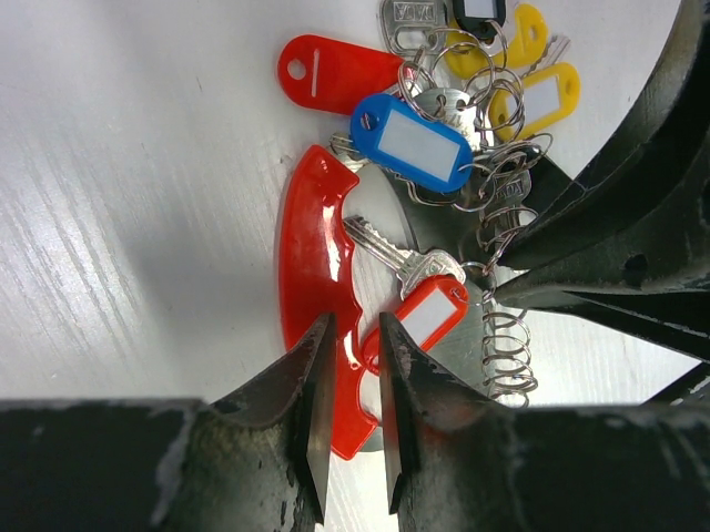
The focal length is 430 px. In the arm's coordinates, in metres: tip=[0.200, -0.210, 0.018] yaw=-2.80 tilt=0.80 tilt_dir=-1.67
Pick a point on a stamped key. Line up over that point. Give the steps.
Stamped key: at (413, 266)
Spot straight below the gripper: (346, 314)
Gap right in the picture ≈ 0.027 m
Gap up in the picture ≈ 0.016 m
Picture right, in the arm's axes = (cos(yaw), sin(yaw)) = (cos(-2.80), sin(-2.80)) = (-0.942, -0.335)
Picture up, in the arm's axes = (-sin(yaw), cos(yaw)) = (0.335, -0.942)
Move = gap right * picture right + gap up * picture up = 0.027 * (-0.942, -0.335) + 0.016 * (0.335, -0.942) = (-0.020, -0.024) m
Target = tip + move = (0.200, -0.210) + (-0.020, -0.024) = (0.180, -0.234) m
Distance to move = sqrt((-0.020)^2 + (-0.024)^2) = 0.031 m
Lined up before moving (within 0.02 m)? 0.031 >= 0.02, so no
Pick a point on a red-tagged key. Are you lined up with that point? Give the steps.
Red-tagged key: at (326, 74)
Spot straight below the gripper: (346, 314)
Gap right in the picture ≈ -0.006 m
Gap up in the picture ≈ 0.081 m
Picture right, in the arm's axes = (cos(yaw), sin(yaw)) = (cos(-2.80), sin(-2.80)) = (-0.942, -0.335)
Picture up, in the arm's axes = (-sin(yaw), cos(yaw)) = (0.335, -0.942)
Move = gap right * picture right + gap up * picture up = -0.006 * (-0.942, -0.335) + 0.081 * (0.335, -0.942) = (0.033, -0.074) m
Target = tip + move = (0.200, -0.210) + (0.033, -0.074) = (0.233, -0.284) m
Distance to move = sqrt(0.033^2 + (-0.074)^2) = 0.081 m
Lined up (within 0.02 m)? 0.081 >= 0.02, so no
